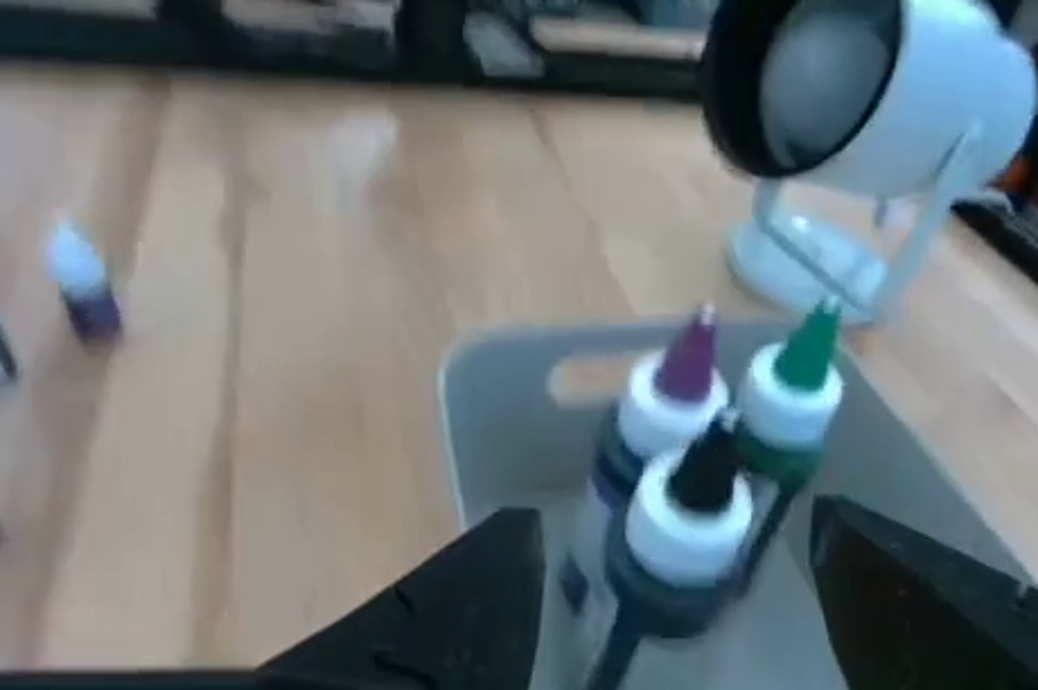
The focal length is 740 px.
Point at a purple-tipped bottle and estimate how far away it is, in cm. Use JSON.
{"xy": [675, 397], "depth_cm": 18.5}
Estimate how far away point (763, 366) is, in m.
0.20
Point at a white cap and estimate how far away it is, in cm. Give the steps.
Location: (684, 544)
Edges: (634, 497), (741, 546)
Size in pixels = sqrt((741 - 634)**2 + (546 - 497)**2) = 118 px
Actual size ~ 2.7 cm
Depth = focal length * actual size / size in pixels = 740 * 2.7 / 118 = 16.9 cm
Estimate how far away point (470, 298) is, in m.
0.37
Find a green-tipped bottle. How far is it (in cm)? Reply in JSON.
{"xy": [790, 393], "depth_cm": 19.9}
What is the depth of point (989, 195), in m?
0.52
